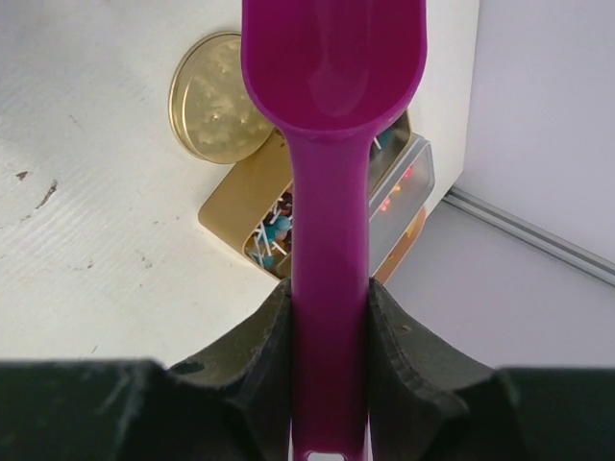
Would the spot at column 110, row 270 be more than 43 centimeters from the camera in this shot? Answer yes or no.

No.

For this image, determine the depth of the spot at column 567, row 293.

About 66.4 centimeters.

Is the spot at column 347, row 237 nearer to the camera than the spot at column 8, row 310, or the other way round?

The spot at column 347, row 237.

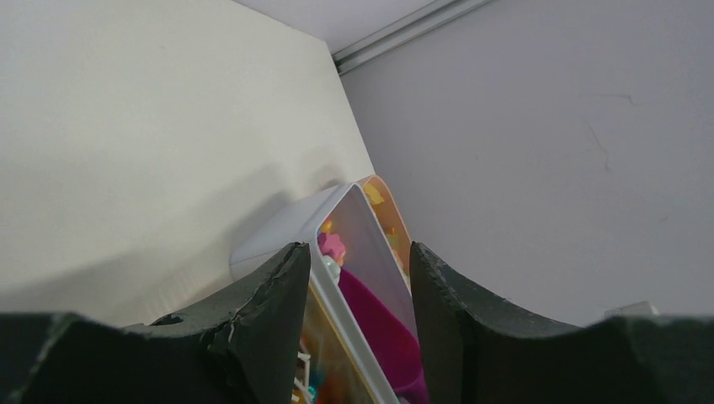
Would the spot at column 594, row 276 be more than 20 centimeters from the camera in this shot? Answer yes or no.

Yes.

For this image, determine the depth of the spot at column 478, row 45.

About 51.1 centimeters.

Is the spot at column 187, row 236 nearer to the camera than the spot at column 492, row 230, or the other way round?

The spot at column 187, row 236.

